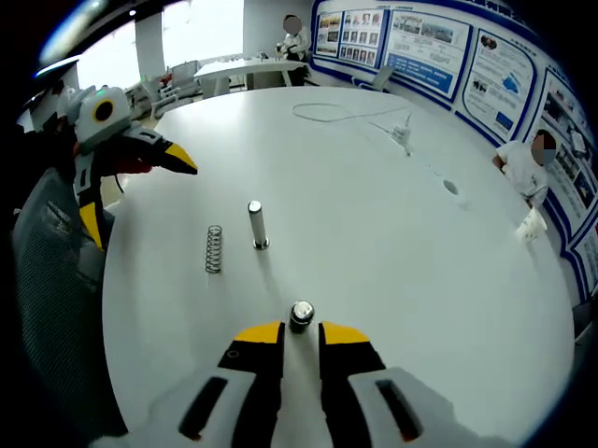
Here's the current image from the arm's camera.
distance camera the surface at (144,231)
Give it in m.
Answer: approximately 0.200 m
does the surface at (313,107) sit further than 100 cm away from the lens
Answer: no
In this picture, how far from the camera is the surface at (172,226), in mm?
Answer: approximately 209 mm
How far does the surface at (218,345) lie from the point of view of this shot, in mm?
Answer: approximately 139 mm
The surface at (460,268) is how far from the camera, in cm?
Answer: approximately 19.9 cm
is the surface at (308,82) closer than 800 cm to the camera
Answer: yes
